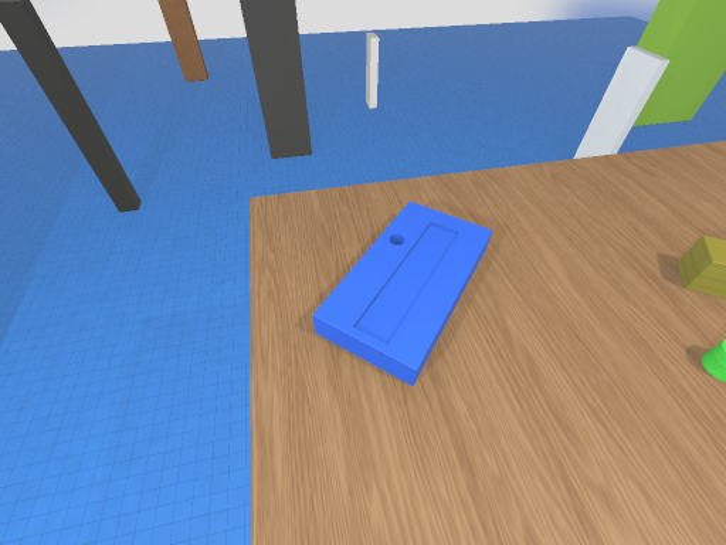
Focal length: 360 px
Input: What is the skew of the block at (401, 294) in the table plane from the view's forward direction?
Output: roughly 31°
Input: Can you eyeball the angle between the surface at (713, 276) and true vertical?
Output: roughly 0°
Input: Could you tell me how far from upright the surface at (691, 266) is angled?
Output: roughly 0°
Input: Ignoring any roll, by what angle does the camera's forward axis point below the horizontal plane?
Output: roughly 48°
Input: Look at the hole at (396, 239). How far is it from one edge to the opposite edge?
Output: roughly 15 mm
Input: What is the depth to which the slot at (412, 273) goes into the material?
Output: roughly 4 mm
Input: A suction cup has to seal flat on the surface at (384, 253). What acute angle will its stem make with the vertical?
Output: roughly 0°
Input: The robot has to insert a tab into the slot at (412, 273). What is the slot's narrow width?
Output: roughly 31 mm
